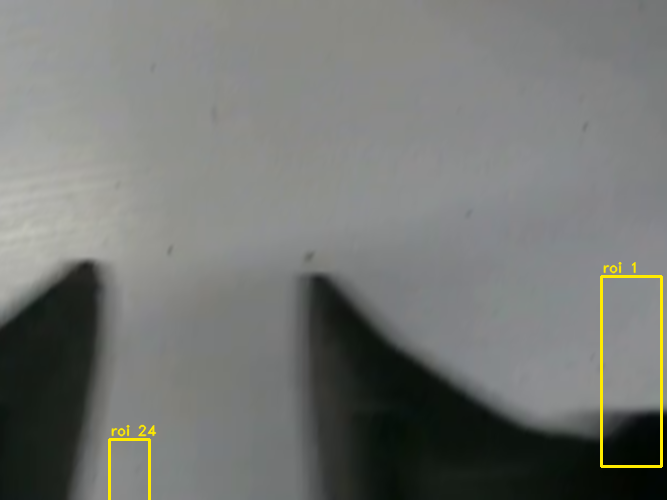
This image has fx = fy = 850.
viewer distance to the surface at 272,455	12.6 in
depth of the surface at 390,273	13.1 in
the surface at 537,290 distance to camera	13.7 in
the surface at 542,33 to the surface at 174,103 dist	6.0 in
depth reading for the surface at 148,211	12.2 in
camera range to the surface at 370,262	13.0 in
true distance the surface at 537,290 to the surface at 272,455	4.8 in
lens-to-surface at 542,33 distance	13.8 in
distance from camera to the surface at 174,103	12.3 in
